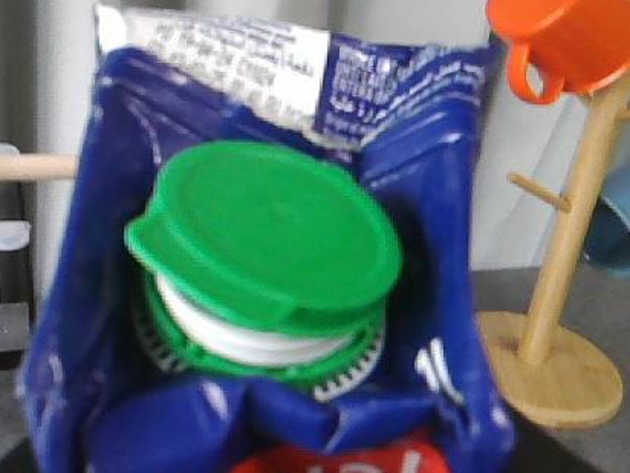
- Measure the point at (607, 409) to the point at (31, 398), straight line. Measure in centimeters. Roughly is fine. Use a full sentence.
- The Euclidean distance from the point at (607, 409) to the point at (31, 398) measures 52cm.
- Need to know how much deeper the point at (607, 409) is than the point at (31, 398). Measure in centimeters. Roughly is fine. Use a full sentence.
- Subtracting the depth of the point at (31, 398) from that of the point at (607, 409) gives 45cm.
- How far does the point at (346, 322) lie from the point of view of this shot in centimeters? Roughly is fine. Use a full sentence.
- The distance between the lens and the point at (346, 322) is 8cm.
